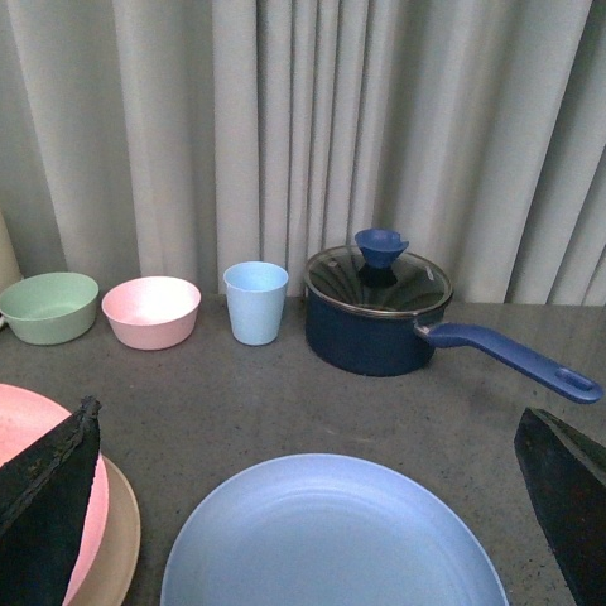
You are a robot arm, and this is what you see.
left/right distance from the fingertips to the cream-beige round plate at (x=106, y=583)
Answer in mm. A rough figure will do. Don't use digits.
one hundred eleven millimetres left
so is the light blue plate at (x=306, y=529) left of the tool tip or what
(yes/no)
no
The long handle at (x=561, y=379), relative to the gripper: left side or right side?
right
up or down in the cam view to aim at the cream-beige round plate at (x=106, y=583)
down
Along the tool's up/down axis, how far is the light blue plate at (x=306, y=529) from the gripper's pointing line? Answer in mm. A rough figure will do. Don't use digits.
two hundred seventy millimetres down
